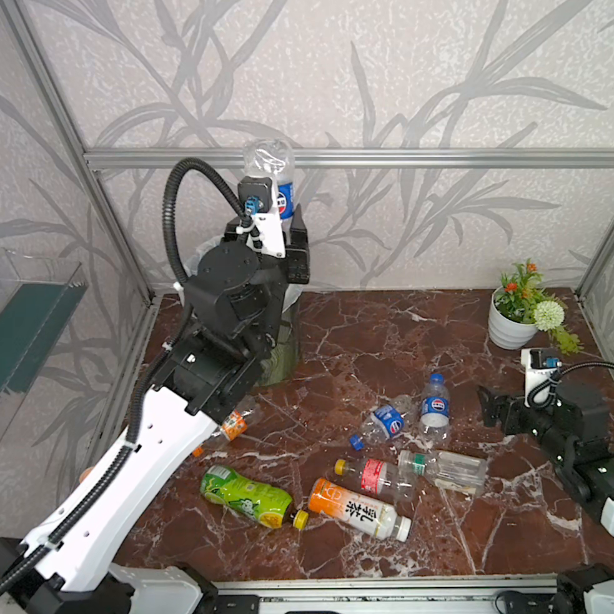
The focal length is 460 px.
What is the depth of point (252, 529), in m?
0.846
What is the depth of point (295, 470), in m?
0.919
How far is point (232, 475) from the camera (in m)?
0.851
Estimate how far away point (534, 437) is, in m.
0.702
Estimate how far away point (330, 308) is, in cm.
120.5
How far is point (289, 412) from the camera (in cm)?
100.2
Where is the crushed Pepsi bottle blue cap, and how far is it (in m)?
(387, 421), 0.940 m
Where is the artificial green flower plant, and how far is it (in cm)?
(523, 294), 100.9 cm
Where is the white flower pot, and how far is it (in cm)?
(508, 333), 105.3 cm
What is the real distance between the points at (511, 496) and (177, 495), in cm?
64.6
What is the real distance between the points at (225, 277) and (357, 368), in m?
0.681
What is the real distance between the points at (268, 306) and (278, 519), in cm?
49.5
